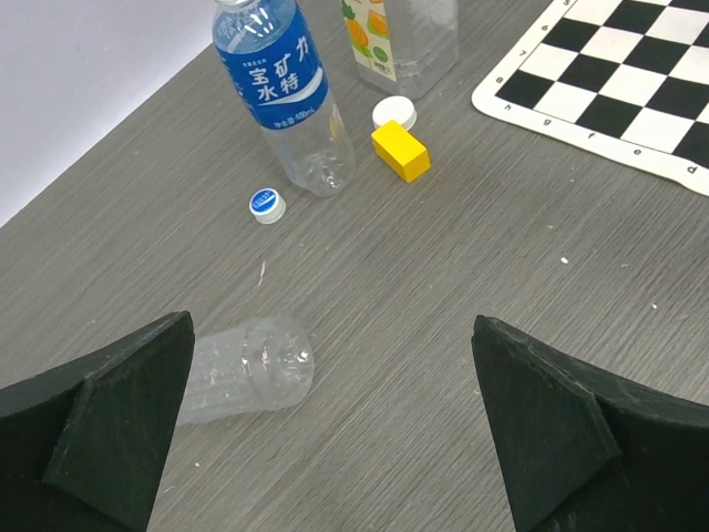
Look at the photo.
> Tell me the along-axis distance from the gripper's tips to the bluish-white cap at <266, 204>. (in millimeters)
239
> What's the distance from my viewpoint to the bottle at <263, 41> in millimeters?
294
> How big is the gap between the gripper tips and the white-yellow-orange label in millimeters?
340
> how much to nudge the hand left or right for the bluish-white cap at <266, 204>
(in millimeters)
left 62
